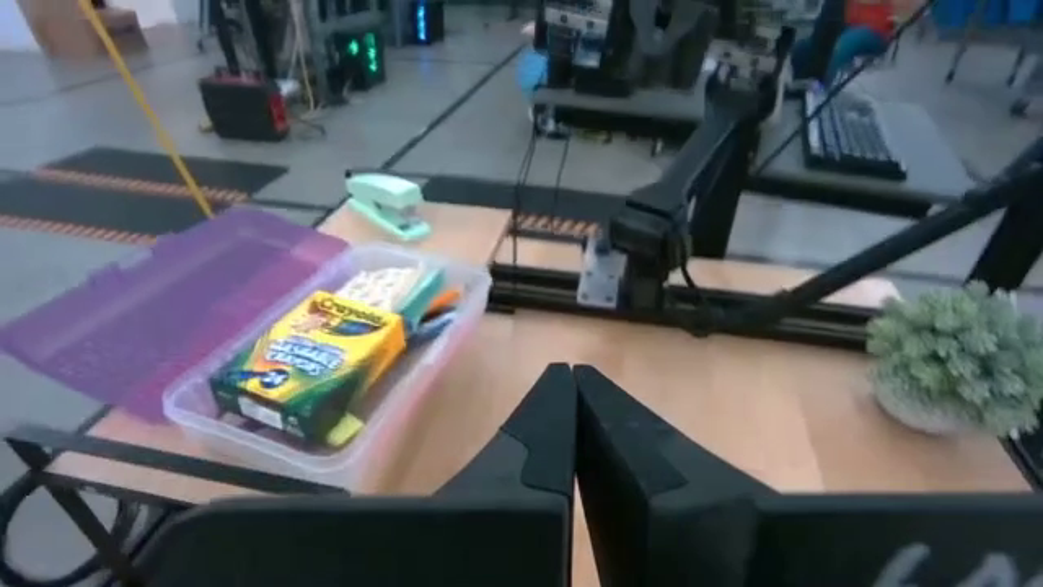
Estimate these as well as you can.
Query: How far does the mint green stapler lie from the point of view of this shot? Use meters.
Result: 0.527 metres or so.
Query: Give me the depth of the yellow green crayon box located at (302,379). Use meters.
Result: Maybe 0.305 metres.
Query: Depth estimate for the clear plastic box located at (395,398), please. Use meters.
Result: Close to 0.316 metres.
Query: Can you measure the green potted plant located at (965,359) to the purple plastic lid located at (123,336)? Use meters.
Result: Straight line: 0.678 metres.
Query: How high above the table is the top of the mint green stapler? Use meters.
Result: It reaches 0.193 metres.
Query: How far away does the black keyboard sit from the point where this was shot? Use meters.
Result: 0.999 metres, roughly.
